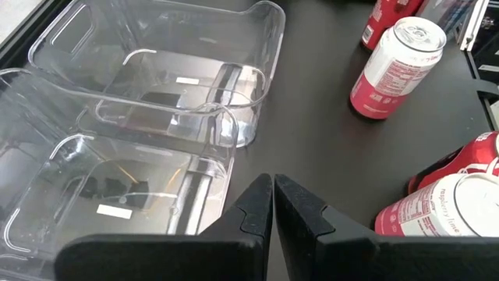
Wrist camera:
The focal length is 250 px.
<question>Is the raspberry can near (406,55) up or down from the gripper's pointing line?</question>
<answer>Up</answer>
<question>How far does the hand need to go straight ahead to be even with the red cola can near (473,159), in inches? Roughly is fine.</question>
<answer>Approx. 4 in</answer>
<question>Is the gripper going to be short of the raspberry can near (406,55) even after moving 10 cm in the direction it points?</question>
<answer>Yep</answer>
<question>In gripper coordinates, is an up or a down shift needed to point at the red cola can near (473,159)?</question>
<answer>Down</answer>
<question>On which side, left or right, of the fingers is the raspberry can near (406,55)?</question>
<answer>Right</answer>
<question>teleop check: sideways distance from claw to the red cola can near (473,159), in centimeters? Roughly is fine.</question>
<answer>18 cm to the right</answer>
